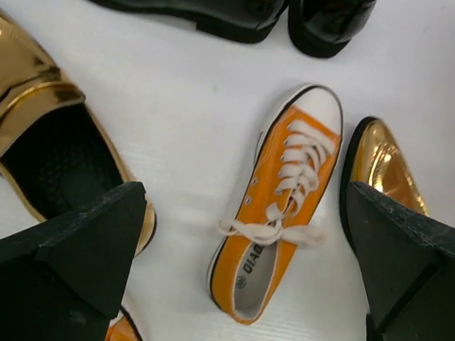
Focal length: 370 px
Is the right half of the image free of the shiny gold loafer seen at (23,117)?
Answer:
yes
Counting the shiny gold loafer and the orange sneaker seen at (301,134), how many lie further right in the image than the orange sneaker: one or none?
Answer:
none
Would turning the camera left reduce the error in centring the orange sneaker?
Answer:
no
